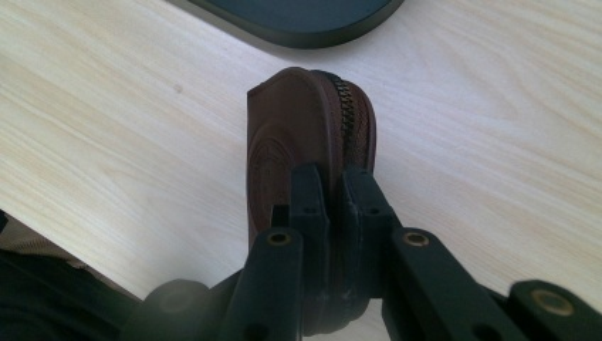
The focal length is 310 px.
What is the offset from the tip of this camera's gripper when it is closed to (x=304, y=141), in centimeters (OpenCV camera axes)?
(-0.7, -2.0, 0.9)

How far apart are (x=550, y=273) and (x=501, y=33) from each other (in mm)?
152

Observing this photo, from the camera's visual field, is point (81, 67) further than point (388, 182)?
Yes

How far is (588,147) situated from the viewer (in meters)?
0.184

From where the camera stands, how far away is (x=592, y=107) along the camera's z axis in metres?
0.182

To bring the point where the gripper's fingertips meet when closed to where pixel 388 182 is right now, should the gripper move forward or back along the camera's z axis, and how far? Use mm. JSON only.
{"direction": "forward", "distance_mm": 88}

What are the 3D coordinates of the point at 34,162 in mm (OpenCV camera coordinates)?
(-202, -7, 233)

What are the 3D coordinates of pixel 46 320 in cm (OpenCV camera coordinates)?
(-22.7, 13.4, 27.4)

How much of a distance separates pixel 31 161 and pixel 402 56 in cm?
28.0

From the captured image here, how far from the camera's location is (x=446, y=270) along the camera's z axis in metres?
0.061

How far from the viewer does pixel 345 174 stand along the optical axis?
4.05 inches

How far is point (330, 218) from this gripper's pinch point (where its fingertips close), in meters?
0.014

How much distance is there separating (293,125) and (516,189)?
15.4 cm

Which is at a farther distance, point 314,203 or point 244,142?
point 244,142

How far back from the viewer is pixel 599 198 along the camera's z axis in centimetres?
18.5

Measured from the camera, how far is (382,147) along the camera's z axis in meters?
0.199

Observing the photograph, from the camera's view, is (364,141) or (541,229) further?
(541,229)

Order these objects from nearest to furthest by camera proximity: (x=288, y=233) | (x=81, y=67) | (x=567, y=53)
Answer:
1. (x=288, y=233)
2. (x=567, y=53)
3. (x=81, y=67)

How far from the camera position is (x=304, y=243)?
7.8 cm

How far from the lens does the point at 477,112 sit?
19.0 cm

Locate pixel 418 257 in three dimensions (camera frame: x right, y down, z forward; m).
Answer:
(0.025, 0.018, 0.065)

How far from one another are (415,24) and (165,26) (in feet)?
0.547

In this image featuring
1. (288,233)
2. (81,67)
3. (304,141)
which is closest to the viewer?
(288,233)

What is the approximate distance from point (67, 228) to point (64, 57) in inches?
5.00

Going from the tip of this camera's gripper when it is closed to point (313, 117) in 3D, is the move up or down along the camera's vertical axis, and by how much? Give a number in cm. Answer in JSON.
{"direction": "up", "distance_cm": 2.8}

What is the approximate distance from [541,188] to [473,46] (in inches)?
3.83

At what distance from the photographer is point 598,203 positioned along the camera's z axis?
18.6 cm
